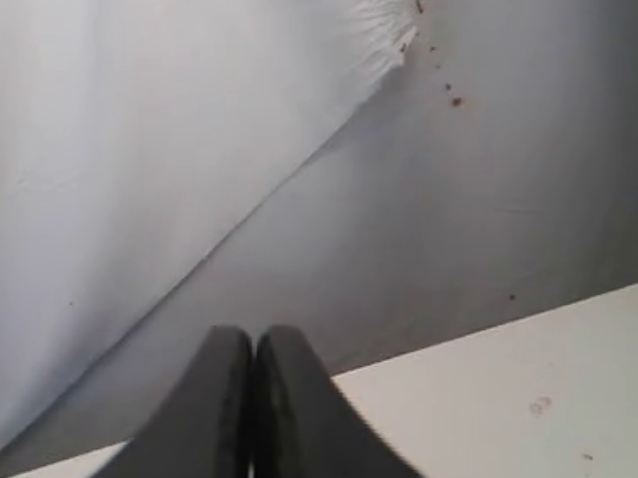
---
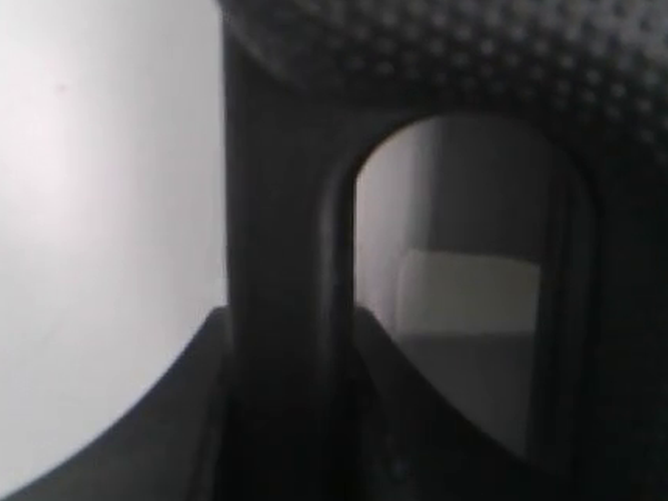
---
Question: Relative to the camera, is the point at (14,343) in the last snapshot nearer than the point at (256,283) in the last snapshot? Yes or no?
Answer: no

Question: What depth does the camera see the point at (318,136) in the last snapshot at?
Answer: Around 7.9 centimetres.

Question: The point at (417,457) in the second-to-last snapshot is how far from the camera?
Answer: Maybe 58.5 centimetres.

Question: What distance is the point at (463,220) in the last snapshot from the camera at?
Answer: About 12.1 centimetres from the camera.

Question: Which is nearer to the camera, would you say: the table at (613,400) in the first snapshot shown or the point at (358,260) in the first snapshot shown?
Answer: The table at (613,400) in the first snapshot shown is in front.

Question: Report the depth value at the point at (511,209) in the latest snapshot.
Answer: About 12.1 centimetres.

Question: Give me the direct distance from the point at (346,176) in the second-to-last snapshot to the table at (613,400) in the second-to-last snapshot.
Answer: Best guess: 39.0 centimetres.

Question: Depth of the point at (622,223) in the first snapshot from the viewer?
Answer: Maybe 89.9 centimetres.

